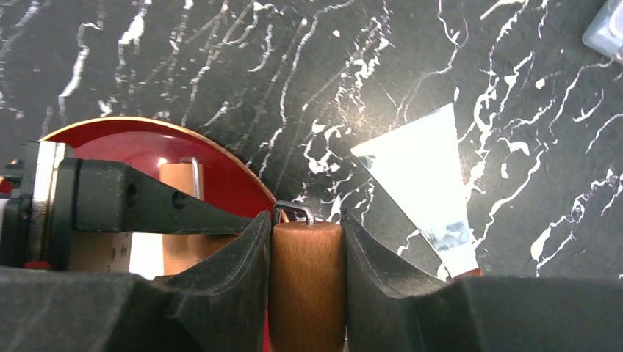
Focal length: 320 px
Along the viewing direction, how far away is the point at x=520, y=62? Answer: 23 cm, roughly.
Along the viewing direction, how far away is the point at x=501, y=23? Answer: 23 cm, roughly.
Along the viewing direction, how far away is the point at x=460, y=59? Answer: 24 cm, roughly.
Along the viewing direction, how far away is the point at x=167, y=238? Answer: 18 cm, roughly.
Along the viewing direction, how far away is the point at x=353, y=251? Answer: 10 cm, roughly.
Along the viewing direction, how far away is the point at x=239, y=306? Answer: 7 cm, roughly.
